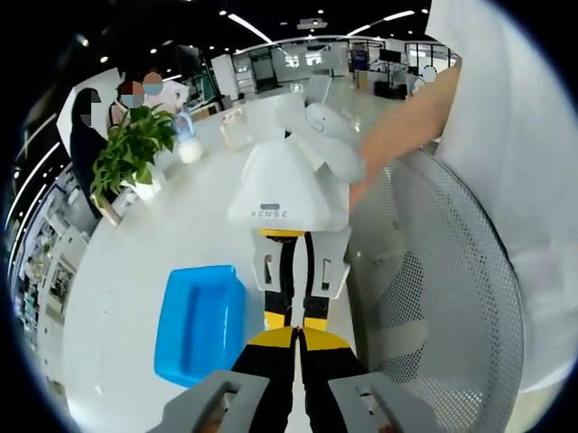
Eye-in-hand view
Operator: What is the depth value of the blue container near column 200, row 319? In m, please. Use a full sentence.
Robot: The distance between the lens and the blue container near column 200, row 319 is 0.248 m.
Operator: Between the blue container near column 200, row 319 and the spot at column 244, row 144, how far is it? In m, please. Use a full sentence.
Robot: The segment joining the spot at column 244, row 144 and the blue container near column 200, row 319 has a length of 0.554 m.
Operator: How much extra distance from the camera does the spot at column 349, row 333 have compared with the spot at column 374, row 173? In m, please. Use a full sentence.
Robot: Behind the spot at column 374, row 173, at a greater camera distance, sits the spot at column 349, row 333, by 0.031 m.
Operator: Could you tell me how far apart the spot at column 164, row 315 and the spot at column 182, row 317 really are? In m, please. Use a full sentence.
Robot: The spot at column 164, row 315 and the spot at column 182, row 317 sit about 0.037 m from each other.
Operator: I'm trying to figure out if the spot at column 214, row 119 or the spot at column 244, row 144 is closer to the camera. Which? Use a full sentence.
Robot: From the camera's viewpoint, the closer of the spot at column 214, row 119 and the spot at column 244, row 144 is the spot at column 244, row 144.
